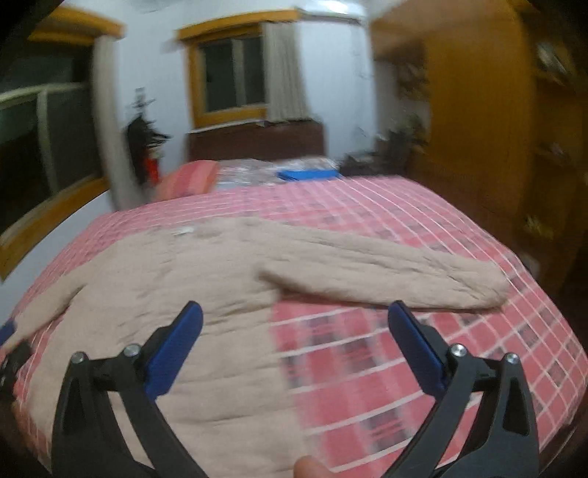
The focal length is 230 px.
[request] How far does the camera sit from the surface at 383,129, in cm?
[reply] Roughly 238.0 centimetres.
[request] Give an estimate of the distance between the surface at 271,56 and the red checked bed at 386,367. Report lengths in cm.
[reply] Roughly 278.9 centimetres.
[request] how far away is the surface at 376,122 from the camera in this shot
Report lengths in cm.
[reply] Roughly 234.4 centimetres.
